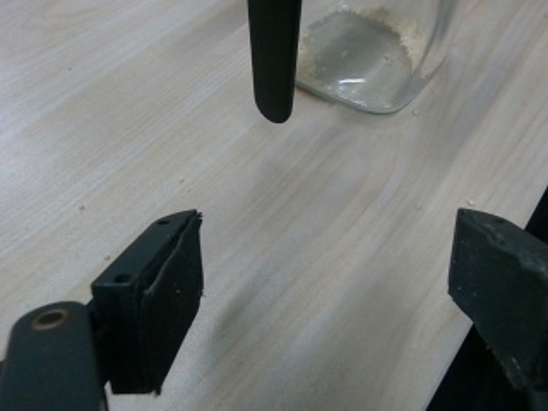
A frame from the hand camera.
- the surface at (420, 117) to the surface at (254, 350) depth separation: 1.7 in
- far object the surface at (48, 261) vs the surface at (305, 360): the surface at (48, 261)
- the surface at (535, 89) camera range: 6.5 in
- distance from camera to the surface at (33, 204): 5.9 in
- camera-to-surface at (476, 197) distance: 5.4 in
